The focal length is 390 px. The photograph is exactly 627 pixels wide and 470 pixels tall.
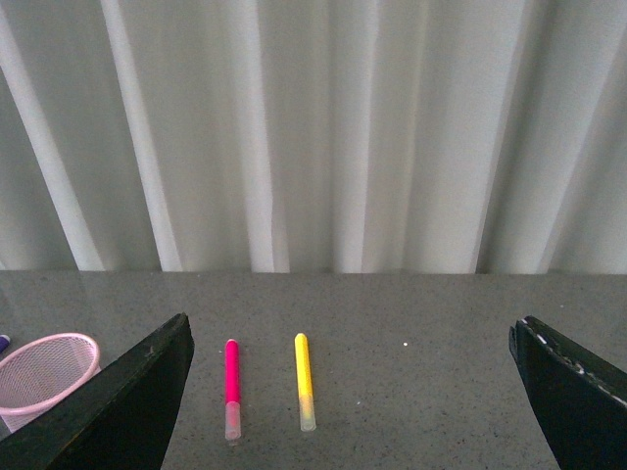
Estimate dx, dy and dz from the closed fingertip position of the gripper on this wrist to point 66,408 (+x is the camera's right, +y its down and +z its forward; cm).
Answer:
(-5.0, 0.6, -3.4)

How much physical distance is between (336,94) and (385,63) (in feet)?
0.264

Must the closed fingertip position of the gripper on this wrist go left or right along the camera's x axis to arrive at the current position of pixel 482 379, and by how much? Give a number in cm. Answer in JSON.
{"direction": "right", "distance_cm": 18.9}

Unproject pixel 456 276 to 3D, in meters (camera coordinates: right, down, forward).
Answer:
(0.236, 0.061, 0.647)

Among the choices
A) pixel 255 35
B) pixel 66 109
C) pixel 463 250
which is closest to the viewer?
pixel 255 35

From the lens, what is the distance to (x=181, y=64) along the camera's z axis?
1.709 ft

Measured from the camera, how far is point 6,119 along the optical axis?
562mm

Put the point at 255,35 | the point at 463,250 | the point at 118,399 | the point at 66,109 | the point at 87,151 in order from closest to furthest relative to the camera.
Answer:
the point at 118,399 < the point at 255,35 < the point at 66,109 < the point at 87,151 < the point at 463,250

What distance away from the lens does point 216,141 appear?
59.9 centimetres

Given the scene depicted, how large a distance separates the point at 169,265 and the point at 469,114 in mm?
523

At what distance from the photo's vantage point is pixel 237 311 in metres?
0.569

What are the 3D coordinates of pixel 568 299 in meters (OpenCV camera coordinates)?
(0.387, 0.090, 0.587)

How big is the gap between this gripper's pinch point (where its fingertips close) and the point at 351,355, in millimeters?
408

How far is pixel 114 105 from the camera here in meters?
0.567

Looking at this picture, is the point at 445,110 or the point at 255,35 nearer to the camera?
the point at 255,35

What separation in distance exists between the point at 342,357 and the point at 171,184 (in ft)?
1.149

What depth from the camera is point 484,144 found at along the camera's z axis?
544 mm

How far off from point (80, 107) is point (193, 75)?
0.563ft

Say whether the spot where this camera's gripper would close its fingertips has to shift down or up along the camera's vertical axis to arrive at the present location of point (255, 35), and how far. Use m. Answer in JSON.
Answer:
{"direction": "up", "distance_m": 0.270}

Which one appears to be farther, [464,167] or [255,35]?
[464,167]

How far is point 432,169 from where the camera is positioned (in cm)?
59.8

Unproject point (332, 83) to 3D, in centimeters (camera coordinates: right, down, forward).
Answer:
(2.6, -21.9, 54.6)

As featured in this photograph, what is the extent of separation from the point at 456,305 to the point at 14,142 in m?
0.706

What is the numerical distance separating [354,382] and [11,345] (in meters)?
0.451

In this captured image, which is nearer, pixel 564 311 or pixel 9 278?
pixel 564 311

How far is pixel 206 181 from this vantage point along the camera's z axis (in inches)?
24.30

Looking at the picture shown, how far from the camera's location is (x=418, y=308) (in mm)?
570
